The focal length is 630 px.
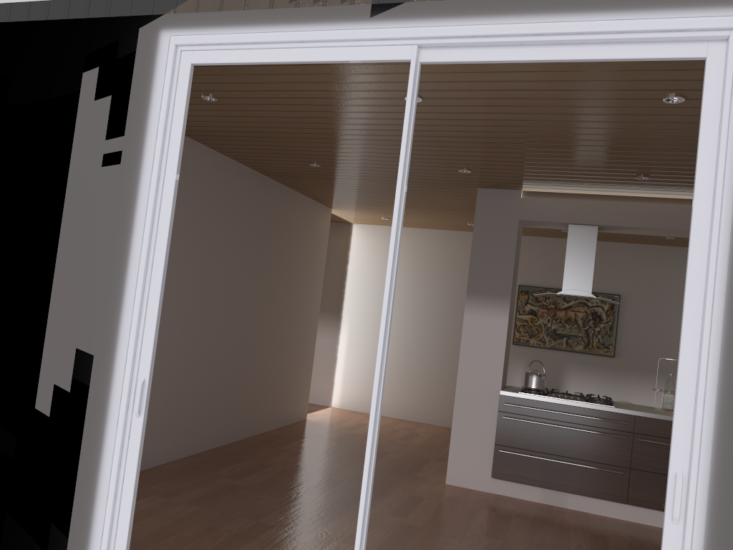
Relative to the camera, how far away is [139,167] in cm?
286

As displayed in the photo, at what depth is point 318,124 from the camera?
14.4ft

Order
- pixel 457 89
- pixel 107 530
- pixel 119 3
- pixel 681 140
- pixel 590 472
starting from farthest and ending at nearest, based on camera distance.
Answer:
pixel 590 472 → pixel 681 140 → pixel 457 89 → pixel 119 3 → pixel 107 530

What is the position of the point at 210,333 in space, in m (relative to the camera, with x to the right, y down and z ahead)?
(-1.42, 0.53, 5.78)

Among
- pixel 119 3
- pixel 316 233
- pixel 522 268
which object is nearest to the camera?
pixel 119 3

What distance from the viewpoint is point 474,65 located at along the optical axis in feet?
10.0

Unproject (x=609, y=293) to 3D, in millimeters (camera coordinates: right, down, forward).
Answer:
(3122, 234, 8154)

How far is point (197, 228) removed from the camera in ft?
17.8

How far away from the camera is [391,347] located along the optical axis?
9.02 metres

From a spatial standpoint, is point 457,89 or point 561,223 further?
point 561,223

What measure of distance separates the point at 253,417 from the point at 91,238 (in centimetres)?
416

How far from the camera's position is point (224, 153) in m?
5.65

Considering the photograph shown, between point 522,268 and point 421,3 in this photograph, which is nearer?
point 421,3

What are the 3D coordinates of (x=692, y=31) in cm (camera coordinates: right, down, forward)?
(112, -84, 219)

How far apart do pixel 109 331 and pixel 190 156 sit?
107 inches

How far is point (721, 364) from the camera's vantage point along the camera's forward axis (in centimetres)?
205

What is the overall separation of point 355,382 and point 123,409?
6.51m

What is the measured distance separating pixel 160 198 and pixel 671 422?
434cm

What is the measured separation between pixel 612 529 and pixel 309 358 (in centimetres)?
411

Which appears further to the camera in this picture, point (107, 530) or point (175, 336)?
point (175, 336)

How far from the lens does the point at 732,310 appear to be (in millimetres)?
2053

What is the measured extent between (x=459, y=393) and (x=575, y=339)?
3.12 m

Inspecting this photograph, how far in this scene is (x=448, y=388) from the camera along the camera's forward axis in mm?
8713
